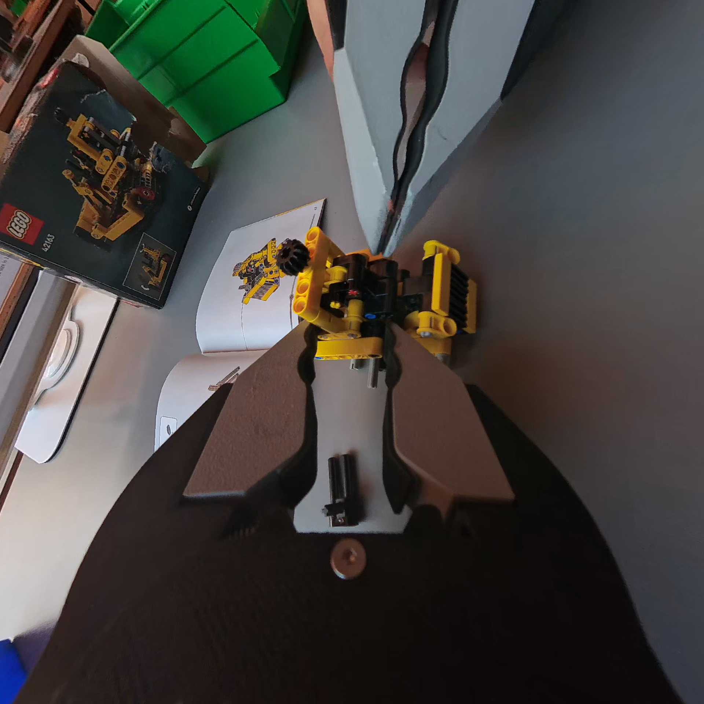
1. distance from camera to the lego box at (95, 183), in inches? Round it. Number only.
9
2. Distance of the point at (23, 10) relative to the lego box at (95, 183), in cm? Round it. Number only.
641
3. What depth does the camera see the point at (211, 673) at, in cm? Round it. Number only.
4
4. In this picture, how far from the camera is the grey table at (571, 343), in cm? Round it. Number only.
12
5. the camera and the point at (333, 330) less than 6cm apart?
No.
